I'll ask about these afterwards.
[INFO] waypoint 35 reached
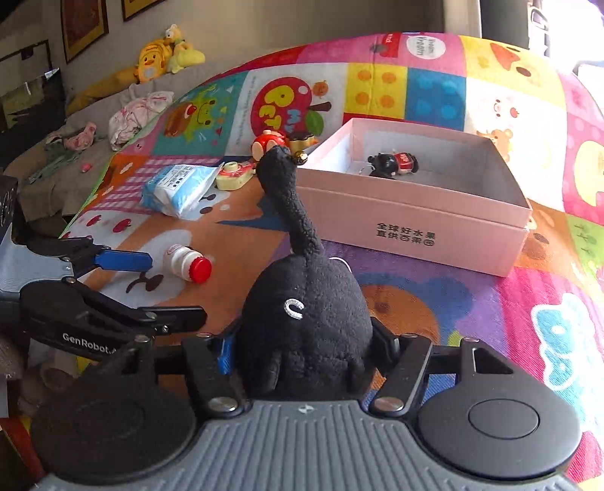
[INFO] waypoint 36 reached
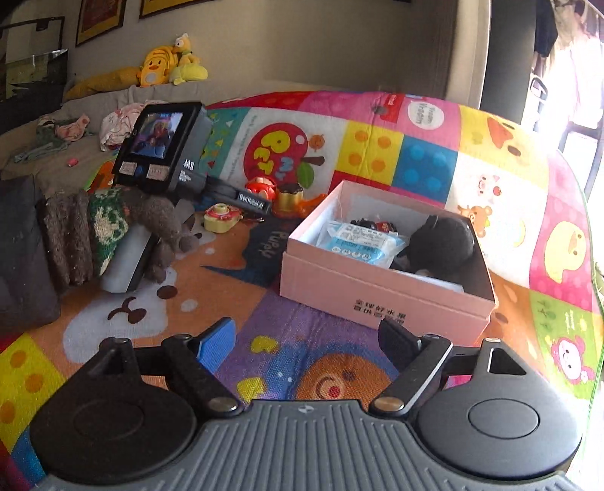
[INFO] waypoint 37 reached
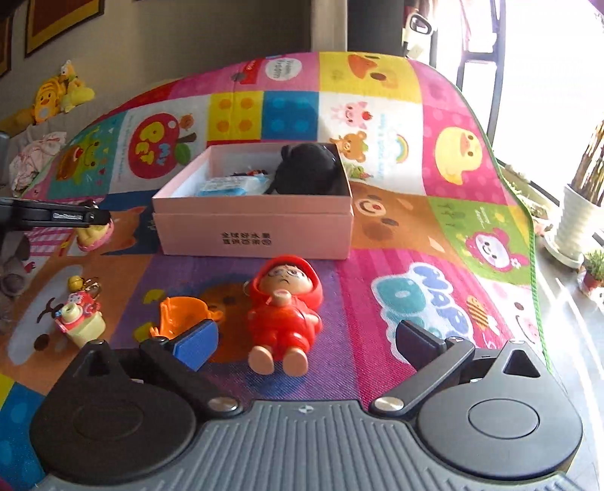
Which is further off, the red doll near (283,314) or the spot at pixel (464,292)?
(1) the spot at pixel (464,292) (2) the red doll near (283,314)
(1)
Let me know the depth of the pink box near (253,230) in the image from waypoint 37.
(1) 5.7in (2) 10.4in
(2)
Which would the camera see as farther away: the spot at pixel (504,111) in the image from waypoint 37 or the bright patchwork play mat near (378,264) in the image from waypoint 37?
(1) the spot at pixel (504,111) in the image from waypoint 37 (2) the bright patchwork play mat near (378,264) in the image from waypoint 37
(1)
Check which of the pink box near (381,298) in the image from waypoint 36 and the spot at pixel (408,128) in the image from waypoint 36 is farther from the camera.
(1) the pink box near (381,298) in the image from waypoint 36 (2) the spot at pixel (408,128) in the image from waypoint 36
(2)
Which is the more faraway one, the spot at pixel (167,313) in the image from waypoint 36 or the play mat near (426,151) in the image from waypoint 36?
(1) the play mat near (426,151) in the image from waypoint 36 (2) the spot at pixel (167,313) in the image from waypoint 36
(1)
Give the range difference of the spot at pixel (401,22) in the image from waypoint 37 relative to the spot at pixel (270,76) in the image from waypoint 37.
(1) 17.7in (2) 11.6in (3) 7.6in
(2)
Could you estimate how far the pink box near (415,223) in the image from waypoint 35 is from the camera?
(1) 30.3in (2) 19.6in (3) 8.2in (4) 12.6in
(3)
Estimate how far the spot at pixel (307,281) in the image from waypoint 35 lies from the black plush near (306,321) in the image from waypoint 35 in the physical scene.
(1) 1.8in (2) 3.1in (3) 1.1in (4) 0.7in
(4)
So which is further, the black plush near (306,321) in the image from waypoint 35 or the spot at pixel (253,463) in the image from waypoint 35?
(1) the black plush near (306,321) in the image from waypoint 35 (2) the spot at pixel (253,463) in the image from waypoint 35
(1)
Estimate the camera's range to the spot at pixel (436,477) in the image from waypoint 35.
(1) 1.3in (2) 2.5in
(1)
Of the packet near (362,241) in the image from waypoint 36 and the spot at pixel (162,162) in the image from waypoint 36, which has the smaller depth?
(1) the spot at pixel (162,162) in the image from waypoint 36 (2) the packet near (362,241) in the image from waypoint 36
(1)
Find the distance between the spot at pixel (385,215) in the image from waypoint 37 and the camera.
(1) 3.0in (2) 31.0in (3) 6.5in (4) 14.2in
(4)
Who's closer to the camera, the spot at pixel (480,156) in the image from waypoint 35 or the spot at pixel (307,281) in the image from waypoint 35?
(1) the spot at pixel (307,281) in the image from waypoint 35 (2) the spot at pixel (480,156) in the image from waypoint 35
(1)
